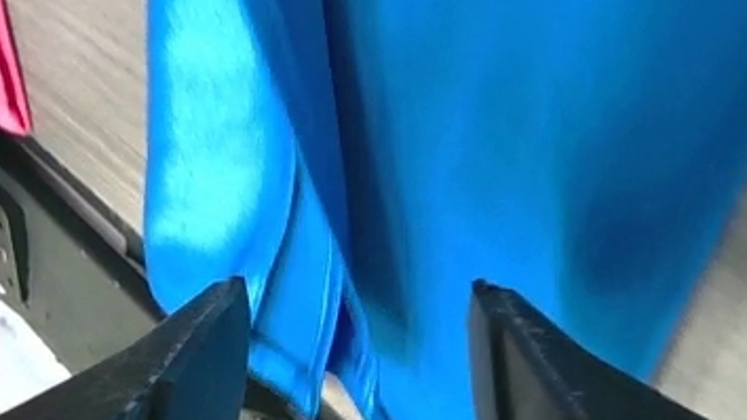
Right or left: which way to slide the gripper toward the napkin at <499, 13>?
Answer:
right
What is the forward (approach-axis) distance from the jaw tips to the napkin at <499, 13> in centimetres? Round it. Spell it out.
Answer:
five centimetres
